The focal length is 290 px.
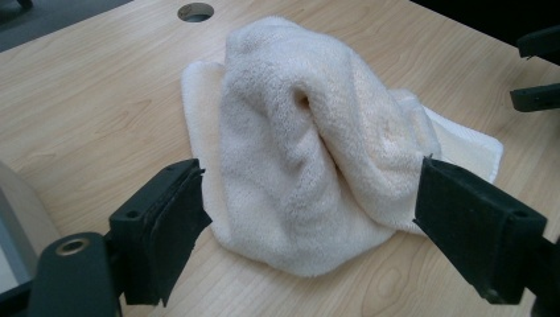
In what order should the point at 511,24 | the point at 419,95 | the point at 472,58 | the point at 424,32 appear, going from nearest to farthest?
the point at 419,95
the point at 472,58
the point at 424,32
the point at 511,24

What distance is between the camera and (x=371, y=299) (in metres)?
0.200

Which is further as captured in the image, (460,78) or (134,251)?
(460,78)

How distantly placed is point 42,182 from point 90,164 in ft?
0.127

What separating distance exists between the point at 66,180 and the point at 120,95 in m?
0.103

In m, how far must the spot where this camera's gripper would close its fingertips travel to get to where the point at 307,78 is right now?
0.058

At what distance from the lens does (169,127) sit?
0.920 feet

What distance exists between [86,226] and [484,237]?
10.13 inches

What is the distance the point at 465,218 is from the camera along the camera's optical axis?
7.5cm

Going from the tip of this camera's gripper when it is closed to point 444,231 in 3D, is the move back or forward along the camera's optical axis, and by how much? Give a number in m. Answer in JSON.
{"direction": "back", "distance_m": 0.030}

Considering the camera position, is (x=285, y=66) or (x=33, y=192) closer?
(x=285, y=66)

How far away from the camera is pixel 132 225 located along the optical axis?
6.3 cm

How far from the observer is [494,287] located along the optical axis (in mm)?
67

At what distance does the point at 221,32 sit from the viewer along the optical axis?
14.45 inches

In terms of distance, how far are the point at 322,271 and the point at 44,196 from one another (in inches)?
9.25

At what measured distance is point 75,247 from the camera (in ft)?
0.206

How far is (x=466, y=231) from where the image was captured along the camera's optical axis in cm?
7.4

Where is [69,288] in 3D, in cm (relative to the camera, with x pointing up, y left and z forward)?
(-2.3, 3.8, 5.1)

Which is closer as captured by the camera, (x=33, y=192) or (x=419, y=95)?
(x=33, y=192)

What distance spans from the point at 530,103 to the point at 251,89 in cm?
27.0

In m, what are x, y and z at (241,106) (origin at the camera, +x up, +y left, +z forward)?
(0.032, 0.024, 0.175)

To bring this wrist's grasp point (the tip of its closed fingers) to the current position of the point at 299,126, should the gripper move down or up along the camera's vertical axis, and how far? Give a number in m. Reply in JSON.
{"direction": "up", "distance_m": 0.025}

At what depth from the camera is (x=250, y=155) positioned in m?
0.185

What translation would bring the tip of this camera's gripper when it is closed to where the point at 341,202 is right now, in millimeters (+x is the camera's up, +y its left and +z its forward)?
(-20, -28, 63)

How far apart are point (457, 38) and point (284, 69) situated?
341mm

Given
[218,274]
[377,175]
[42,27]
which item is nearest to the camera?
[377,175]

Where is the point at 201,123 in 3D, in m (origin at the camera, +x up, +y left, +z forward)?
(0.034, 0.077, 0.278)
